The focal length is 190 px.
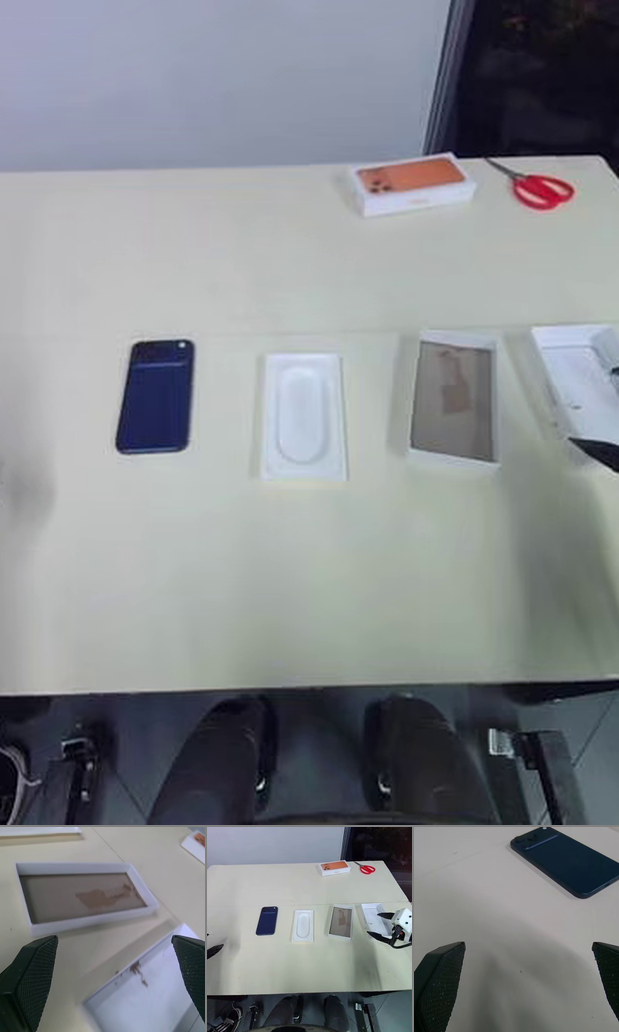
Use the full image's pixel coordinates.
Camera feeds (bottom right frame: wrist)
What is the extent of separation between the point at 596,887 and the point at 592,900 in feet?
0.051

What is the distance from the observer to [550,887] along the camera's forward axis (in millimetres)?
208

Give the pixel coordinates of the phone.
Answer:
[569, 862]

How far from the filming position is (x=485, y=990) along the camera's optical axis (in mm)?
136

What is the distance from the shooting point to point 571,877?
0.206m

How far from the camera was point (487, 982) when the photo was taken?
0.458 feet

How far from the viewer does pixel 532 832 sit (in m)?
0.264

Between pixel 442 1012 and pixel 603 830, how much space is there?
30.6cm

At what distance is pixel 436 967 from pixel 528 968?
8.8cm

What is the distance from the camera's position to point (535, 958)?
0.491ft

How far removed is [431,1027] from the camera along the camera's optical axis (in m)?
0.061

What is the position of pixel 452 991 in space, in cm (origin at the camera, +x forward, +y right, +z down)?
(8.1, -2.8, 2.7)

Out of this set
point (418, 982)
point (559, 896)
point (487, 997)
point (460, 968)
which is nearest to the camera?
point (418, 982)

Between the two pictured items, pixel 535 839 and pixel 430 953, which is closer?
pixel 430 953

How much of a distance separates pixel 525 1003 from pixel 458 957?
2.52 inches

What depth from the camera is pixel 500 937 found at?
0.165 meters

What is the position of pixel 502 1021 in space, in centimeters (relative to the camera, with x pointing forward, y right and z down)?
(12.3, -0.9, 6.2)

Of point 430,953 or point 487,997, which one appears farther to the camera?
point 487,997
